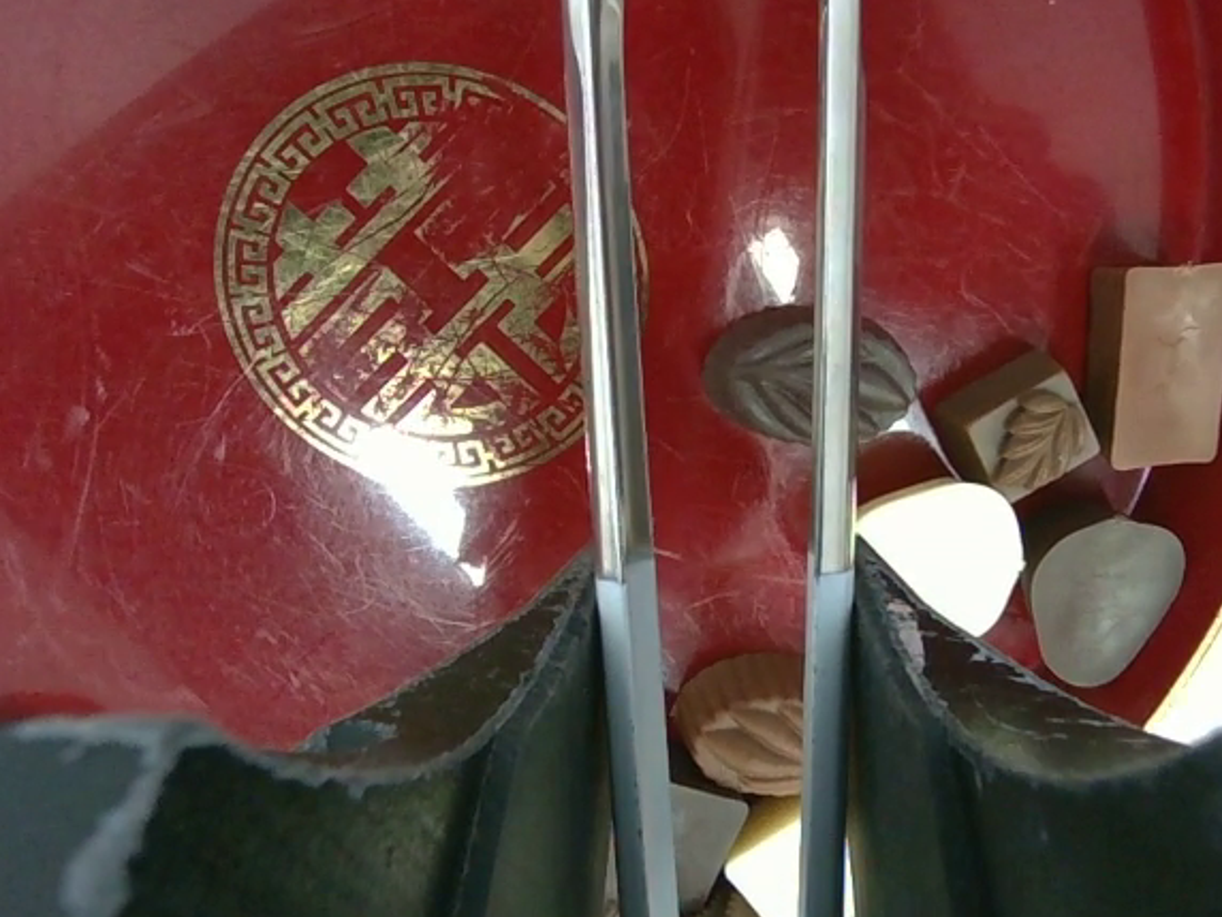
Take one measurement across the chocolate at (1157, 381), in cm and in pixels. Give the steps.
Actual size: about 3.5 cm
Opposite edges: (1152, 464), (1164, 268)
Size in the image = sqrt((1164 - 1152)^2 + (464 - 268)^2) = 196 px
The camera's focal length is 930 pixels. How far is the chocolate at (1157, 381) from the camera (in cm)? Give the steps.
Depth = focal length * actual size / size in the image = 930 * 3.5 / 196 = 16.6 cm
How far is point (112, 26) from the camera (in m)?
0.138
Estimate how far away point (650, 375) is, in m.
0.163
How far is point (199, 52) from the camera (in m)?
0.141
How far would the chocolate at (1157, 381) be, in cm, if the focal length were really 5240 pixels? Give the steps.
Depth = focal length * actual size / size in the image = 5240 * 3.5 / 196 = 93.6 cm
